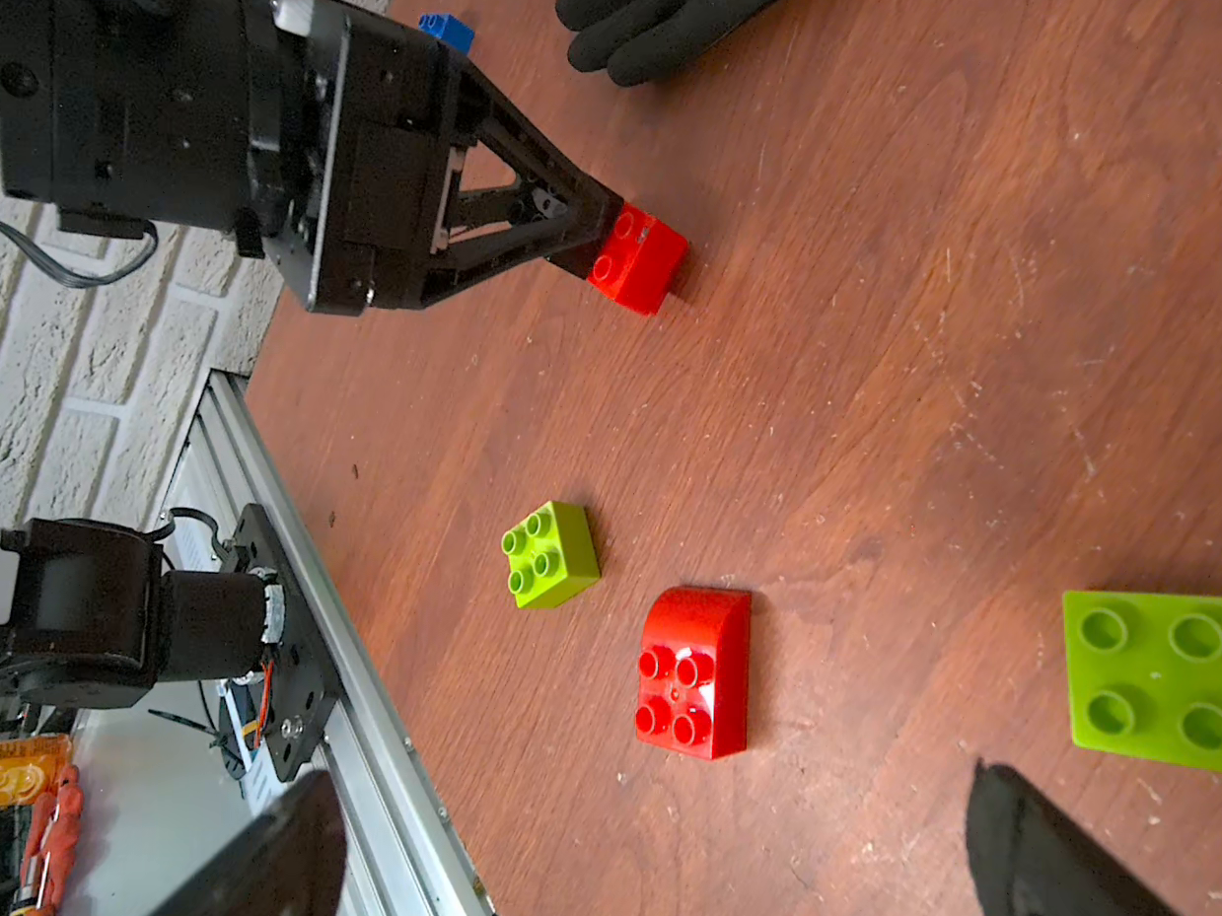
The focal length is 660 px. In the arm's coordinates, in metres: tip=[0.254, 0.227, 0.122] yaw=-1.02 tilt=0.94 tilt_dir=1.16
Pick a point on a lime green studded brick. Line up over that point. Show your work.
Lime green studded brick: pixel (1158, 652)
Where the gripper would land: (924, 722)
Gap right in the image ~ 0.056 m
Gap up in the image ~ 0.020 m
Image right, in the arm's axes = (cos(yaw), sin(yaw)) = (cos(-1.02), sin(-1.02)) = (0.523, -0.852)
Image up, in the arm's axes = (-sin(yaw), cos(yaw)) = (0.852, 0.523)
Move = gap right * image right + gap up * image up = 0.056 * (0.523, -0.852) + 0.020 * (0.852, 0.523) = (0.046, -0.037) m
Goal = tip + move = (0.254, 0.227) + (0.046, -0.037) = (0.300, 0.190) m
Distance to move = sqrt(0.046**2 + (-0.037)**2) = 0.059 m
Lined up before moving (within 0.02 m)? 0.059 >= 0.02, so no
